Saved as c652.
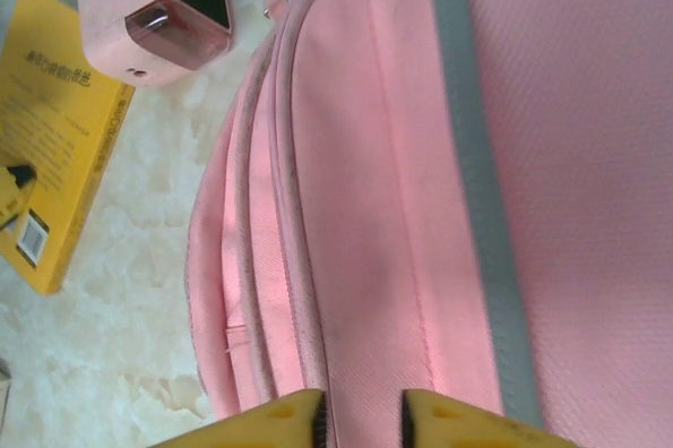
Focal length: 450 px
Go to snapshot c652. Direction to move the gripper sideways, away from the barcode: right.
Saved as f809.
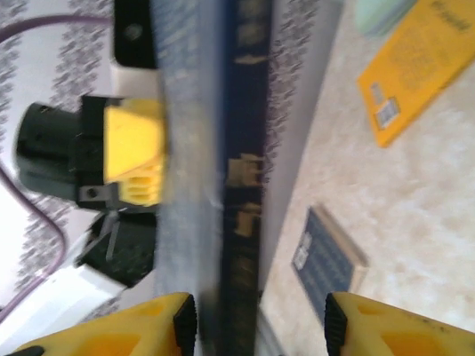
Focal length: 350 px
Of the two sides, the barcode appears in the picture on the right.
